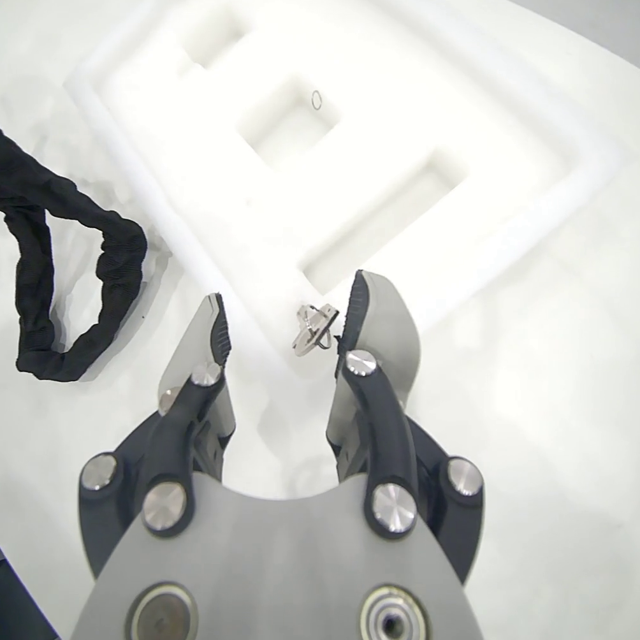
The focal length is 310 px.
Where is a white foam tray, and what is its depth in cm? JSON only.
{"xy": [435, 160], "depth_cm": 16.4}
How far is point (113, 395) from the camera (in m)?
0.23
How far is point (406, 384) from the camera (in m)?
0.09
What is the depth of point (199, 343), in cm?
9.9
